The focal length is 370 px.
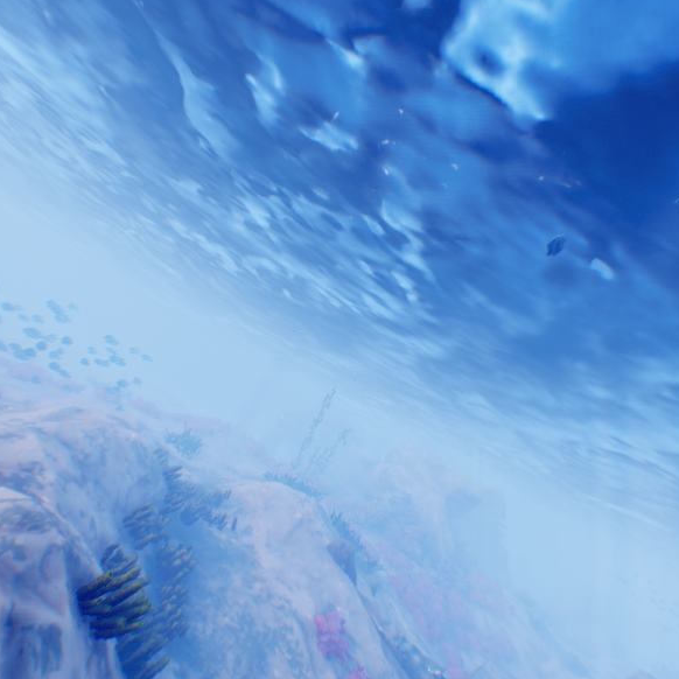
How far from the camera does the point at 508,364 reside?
1658 cm

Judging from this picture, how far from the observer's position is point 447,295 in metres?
13.9

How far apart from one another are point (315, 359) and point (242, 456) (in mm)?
15136

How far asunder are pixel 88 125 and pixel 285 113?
12.3m

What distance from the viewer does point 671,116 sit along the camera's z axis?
5.55 metres

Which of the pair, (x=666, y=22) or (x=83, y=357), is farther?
(x=83, y=357)

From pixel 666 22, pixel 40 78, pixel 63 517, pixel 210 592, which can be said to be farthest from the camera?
pixel 40 78

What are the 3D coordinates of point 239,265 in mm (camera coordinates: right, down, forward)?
(-6311, -4699, 24040)

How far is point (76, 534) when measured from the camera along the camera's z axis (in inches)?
232

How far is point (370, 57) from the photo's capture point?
23.7 feet

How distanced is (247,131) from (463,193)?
6.68 meters

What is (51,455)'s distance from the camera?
8.17 m

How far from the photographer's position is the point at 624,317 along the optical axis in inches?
393

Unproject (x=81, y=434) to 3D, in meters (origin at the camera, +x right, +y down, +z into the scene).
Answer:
(-7.19, 2.66, 10.58)

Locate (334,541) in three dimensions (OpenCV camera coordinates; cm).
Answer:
(-20, 868, 1589)

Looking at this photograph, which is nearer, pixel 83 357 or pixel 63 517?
pixel 63 517

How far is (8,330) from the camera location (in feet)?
125

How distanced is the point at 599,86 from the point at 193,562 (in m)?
14.1

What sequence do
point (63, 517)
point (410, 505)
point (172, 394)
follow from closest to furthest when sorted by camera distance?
point (63, 517), point (410, 505), point (172, 394)

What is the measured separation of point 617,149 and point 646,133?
465 mm

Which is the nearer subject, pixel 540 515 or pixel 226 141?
pixel 226 141

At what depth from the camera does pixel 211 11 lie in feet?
26.8

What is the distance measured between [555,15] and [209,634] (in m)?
14.4
